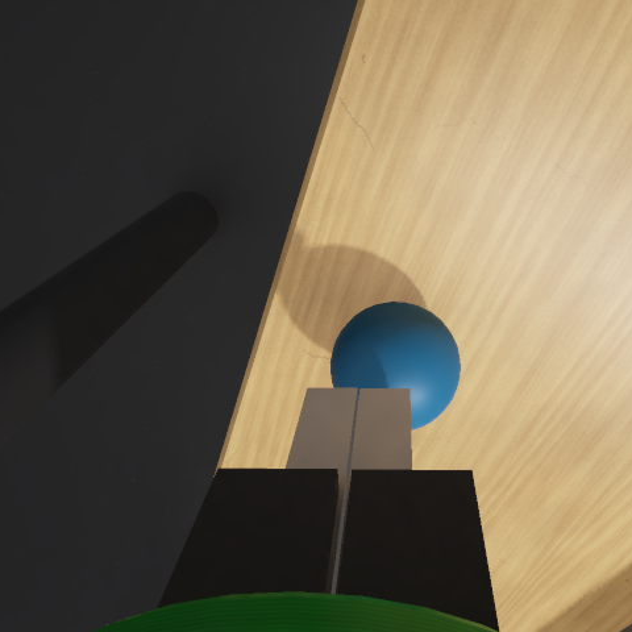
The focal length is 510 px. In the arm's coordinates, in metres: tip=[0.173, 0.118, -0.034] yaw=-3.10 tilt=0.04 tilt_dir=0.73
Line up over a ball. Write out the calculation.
Ball: pixel (399, 357)
Spot straight below the gripper: (363, 396)
Offset right in the image ≈ 0.009 m
Offset up in the image ≈ 0.012 m
Image right, in the arm's axes = (cos(yaw), sin(yaw)) = (cos(-3.10), sin(-3.10)) = (-0.999, -0.042)
Image up, in the arm's axes = (-sin(yaw), cos(yaw)) = (0.042, -0.999)
Move = offset right * image right + offset up * image up = 0.009 * (-0.999, -0.042) + 0.012 * (0.042, -0.999) = (-0.008, -0.012) m
Goal = tip + move = (0.173, 0.118) + (-0.008, -0.012) = (0.165, 0.106) m
Length of the move = sqrt((-0.008)^2 + (-0.012)^2) = 0.014 m
Lined up to begin with (within 0.02 m)? 0.014 < 0.02, so yes
